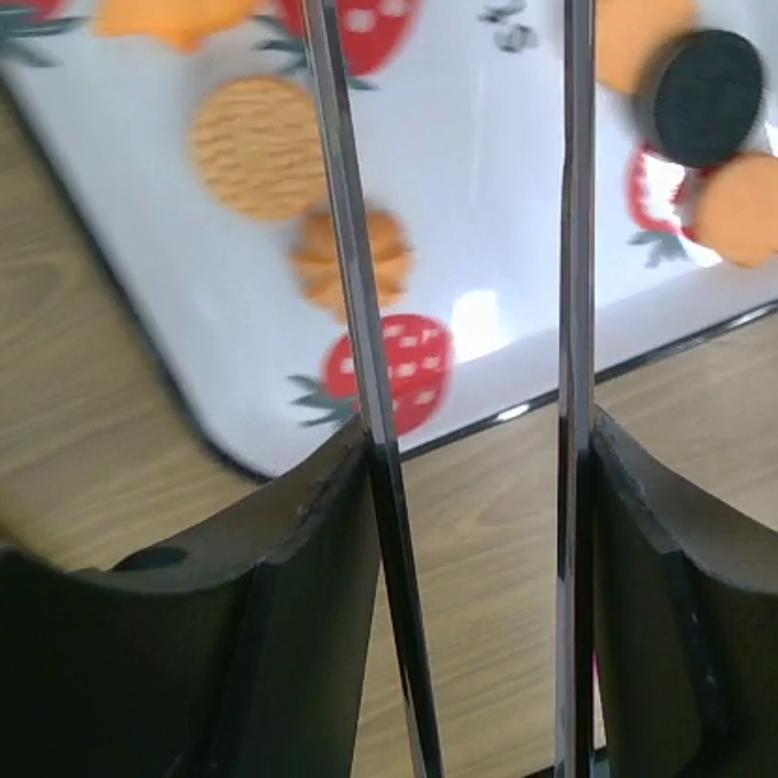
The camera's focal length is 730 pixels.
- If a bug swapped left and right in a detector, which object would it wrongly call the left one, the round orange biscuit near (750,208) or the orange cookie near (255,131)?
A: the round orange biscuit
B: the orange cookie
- A
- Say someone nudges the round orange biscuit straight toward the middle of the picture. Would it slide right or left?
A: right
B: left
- B
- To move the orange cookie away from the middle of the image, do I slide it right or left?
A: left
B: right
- A
